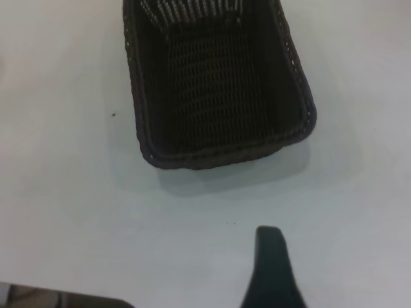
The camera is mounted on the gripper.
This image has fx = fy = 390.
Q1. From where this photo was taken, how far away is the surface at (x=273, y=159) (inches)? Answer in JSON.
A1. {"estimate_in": 20.1}

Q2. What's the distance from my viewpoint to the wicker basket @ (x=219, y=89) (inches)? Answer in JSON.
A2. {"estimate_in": 21.9}

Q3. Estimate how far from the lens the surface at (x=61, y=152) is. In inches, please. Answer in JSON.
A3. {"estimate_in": 21.3}

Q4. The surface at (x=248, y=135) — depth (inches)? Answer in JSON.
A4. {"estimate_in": 20.5}

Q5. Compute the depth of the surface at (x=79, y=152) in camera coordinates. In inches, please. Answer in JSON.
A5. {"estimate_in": 21.2}

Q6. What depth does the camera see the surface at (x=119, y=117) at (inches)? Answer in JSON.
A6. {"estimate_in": 21.9}

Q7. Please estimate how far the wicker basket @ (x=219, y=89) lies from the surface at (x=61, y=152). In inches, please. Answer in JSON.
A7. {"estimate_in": 9.3}

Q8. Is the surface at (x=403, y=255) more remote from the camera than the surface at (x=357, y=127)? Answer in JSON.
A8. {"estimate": false}

